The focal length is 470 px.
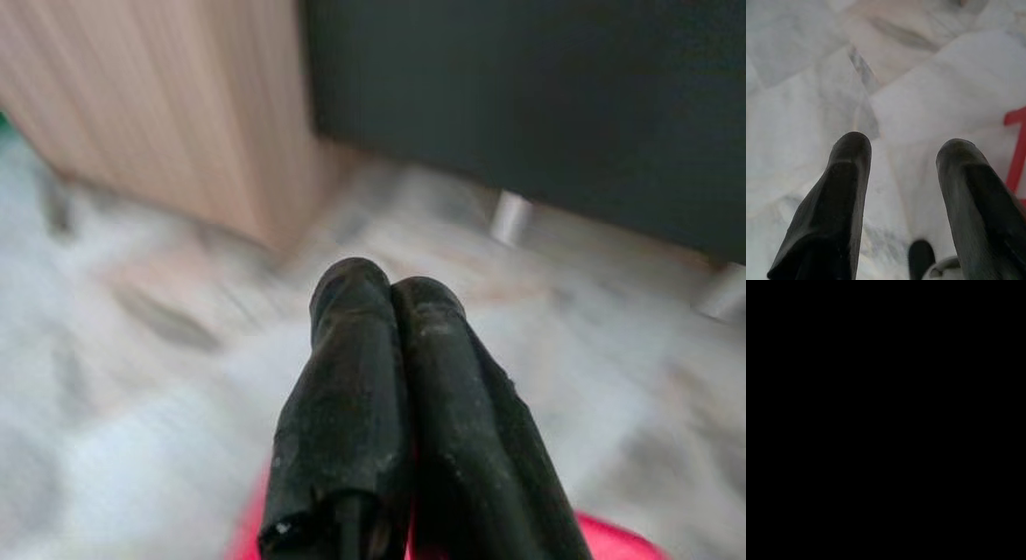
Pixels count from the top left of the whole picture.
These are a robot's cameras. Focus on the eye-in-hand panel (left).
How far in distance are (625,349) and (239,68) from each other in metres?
0.783

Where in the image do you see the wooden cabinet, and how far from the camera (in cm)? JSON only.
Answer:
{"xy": [153, 105], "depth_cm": 69.3}

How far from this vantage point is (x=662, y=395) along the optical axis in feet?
2.638

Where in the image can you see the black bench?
(525, 105)

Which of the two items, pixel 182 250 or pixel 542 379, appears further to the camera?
pixel 182 250

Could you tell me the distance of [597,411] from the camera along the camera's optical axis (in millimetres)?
789

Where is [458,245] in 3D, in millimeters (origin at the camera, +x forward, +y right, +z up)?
(969, 184, 60)

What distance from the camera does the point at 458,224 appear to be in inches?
39.62

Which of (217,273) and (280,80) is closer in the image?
(280,80)

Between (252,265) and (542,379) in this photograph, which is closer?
(542,379)

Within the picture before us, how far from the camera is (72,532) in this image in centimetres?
67.3

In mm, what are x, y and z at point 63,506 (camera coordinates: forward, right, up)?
(693, -450, -342)

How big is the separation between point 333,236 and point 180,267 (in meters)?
0.312

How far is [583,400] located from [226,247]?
73.5cm

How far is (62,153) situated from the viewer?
93.2cm

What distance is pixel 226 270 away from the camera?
36.96 inches

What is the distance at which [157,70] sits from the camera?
0.629 metres

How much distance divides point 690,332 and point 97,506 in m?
1.036

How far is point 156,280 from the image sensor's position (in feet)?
3.028
